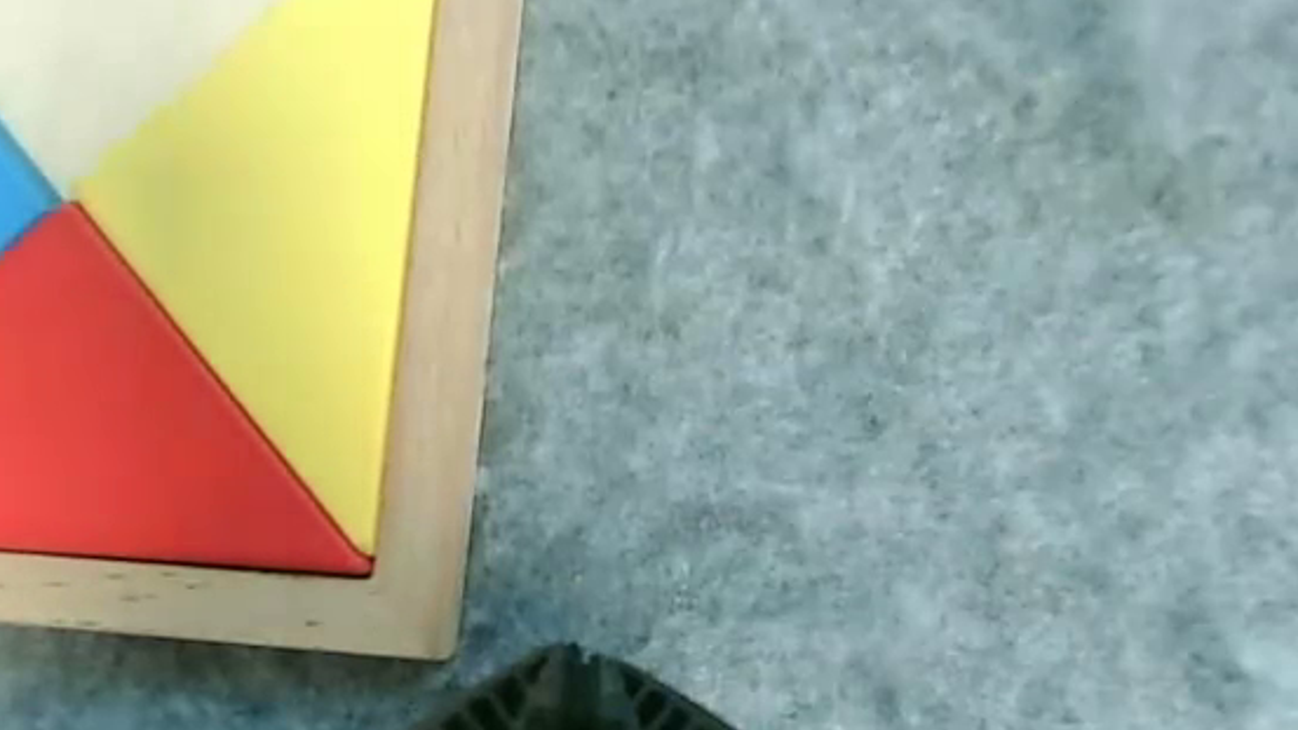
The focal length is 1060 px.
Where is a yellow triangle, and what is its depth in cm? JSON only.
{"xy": [257, 200], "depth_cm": 14.2}
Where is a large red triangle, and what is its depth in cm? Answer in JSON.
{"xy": [48, 418], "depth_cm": 14.0}
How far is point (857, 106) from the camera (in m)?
0.15
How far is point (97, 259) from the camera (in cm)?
14.3
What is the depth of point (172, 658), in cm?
14.4
